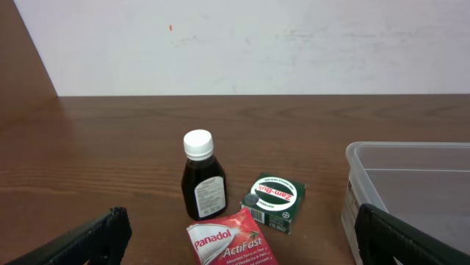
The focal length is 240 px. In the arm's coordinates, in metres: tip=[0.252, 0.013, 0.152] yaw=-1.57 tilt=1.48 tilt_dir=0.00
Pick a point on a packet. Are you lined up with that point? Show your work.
Packet: at (229, 242)
Where the gripper would land if lowered straight down: below the picture
Offset right in the picture ≈ -0.008 m
Offset up in the picture ≈ 0.076 m
Picture right, in the arm's axes = (cos(yaw), sin(yaw)) = (cos(-1.57), sin(-1.57)) = (0.001, -1.000)
Picture up, in the arm's axes = (-sin(yaw), cos(yaw)) = (1.000, 0.001)
Move = offset right · picture right + offset up · picture up = -0.008 · (0.001, -1.000) + 0.076 · (1.000, 0.001) = (0.076, 0.008) m
Goal = tip + move = (0.252, 0.013) + (0.076, 0.008) = (0.328, 0.021) m
Length of the move = √(0.076² + 0.008²) = 0.076 m
Lined up (within 0.02 m)? 0.076 ≥ 0.02, so no
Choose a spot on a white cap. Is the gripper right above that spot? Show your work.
White cap: at (198, 143)
Where the gripper would land if lowered straight down: below the picture
Offset right in the picture ≈ -0.040 m
Offset up in the picture ≈ 0.139 m
Picture right, in the arm's axes = (cos(yaw), sin(yaw)) = (cos(-1.57), sin(-1.57)) = (0.001, -1.000)
Picture up, in the arm's axes = (-sin(yaw), cos(yaw)) = (1.000, 0.001)
Move = offset right · picture right + offset up · picture up = -0.040 · (0.001, -1.000) + 0.139 · (1.000, 0.001) = (0.139, 0.040) m
Goal = tip + move = (0.252, 0.013) + (0.139, 0.040) = (0.391, 0.053) m
Length of the move = √(0.139² + 0.040²) = 0.145 m
Lined up (within 0.02 m)? 0.145 ≥ 0.02, so no
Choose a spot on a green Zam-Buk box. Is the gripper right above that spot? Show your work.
Green Zam-Buk box: at (273, 199)
Where the gripper would land if lowered straight down: below the picture
Offset right in the picture ≈ 0.041 m
Offset up in the picture ≈ 0.136 m
Picture right, in the arm's axes = (cos(yaw), sin(yaw)) = (cos(-1.57), sin(-1.57)) = (0.001, -1.000)
Picture up, in the arm's axes = (-sin(yaw), cos(yaw)) = (1.000, 0.001)
Move = offset right · picture right + offset up · picture up = 0.041 · (0.001, -1.000) + 0.136 · (1.000, 0.001) = (0.136, -0.041) m
Goal = tip + move = (0.252, 0.013) + (0.136, -0.041) = (0.388, -0.028) m
Length of the move = √(0.136² + (-0.041)²) = 0.142 m
Lined up (within 0.02 m)? 0.142 ≥ 0.02, so no
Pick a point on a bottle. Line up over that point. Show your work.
Bottle: at (203, 181)
Where the gripper would land if lowered straight down: below the picture
Offset right in the picture ≈ -0.038 m
Offset up in the picture ≈ 0.129 m
Picture right, in the arm's axes = (cos(yaw), sin(yaw)) = (cos(-1.57), sin(-1.57)) = (0.001, -1.000)
Picture up, in the arm's axes = (-sin(yaw), cos(yaw)) = (1.000, 0.001)
Move = offset right · picture right + offset up · picture up = -0.038 · (0.001, -1.000) + 0.129 · (1.000, 0.001) = (0.129, 0.038) m
Goal = tip + move = (0.252, 0.013) + (0.129, 0.038) = (0.381, 0.051) m
Length of the move = √(0.129² + 0.038²) = 0.134 m
Lined up before moving (within 0.02 m)? 0.134 ≥ 0.02, so no
